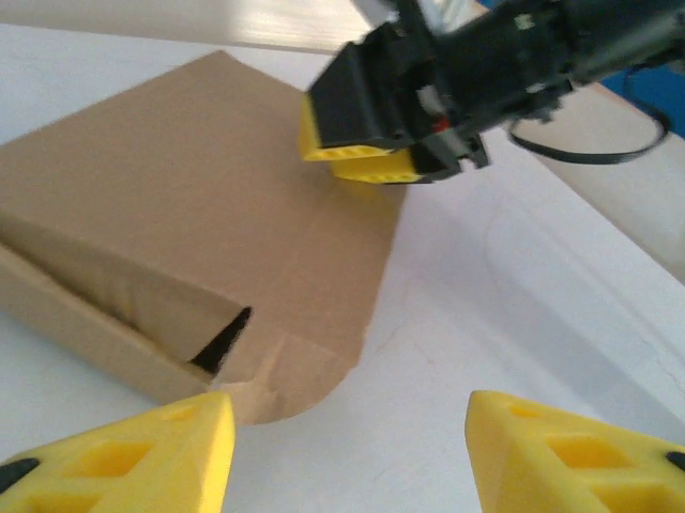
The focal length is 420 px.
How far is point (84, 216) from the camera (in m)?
0.194
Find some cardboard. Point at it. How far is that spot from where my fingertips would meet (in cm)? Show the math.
Where the fingertips would meet: pixel (350, 412), depth ≈ 9.4 cm
Cardboard: pixel (196, 261), depth ≈ 19.5 cm
Forward = object depth - fingertip depth = 19.5 - 9.4 = 10.1 cm
Right of the fingertips ≈ -6.9 cm
Down from the fingertips ≈ -3.2 cm
Straight-line distance = sqrt(forward^2 + right^2 + down^2) = sqrt(10.1^2 + (-6.9)^2 + (-3.2)^2) = 12.6 cm
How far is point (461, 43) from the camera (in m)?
0.206
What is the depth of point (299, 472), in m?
0.239
